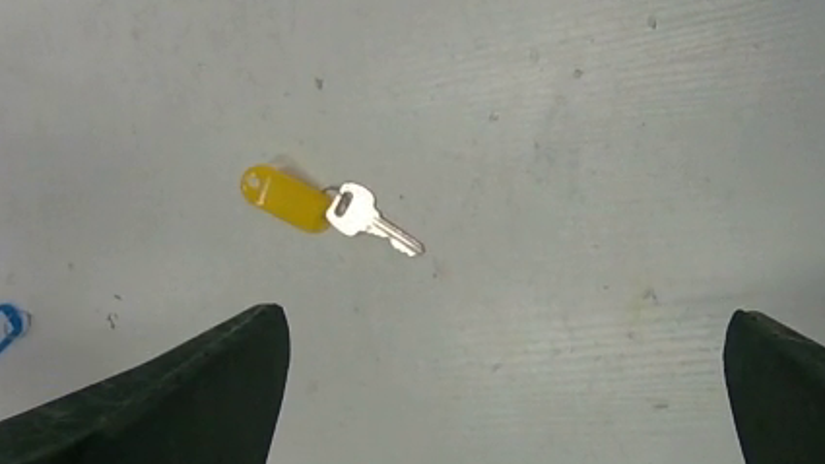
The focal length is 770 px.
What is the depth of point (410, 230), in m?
0.369
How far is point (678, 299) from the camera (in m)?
0.329
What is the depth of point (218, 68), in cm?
39.5
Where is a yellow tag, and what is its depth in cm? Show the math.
Position in the image: (301, 204)
Opposite edges: (244, 176), (325, 217)
Apparent size = √((325 − 244)² + (217 − 176)²) = 91 px
Real size ≈ 4.7 cm
Distance = focal length × real size / apparent size = 770 × 4.7 / 91 = 39.8 cm
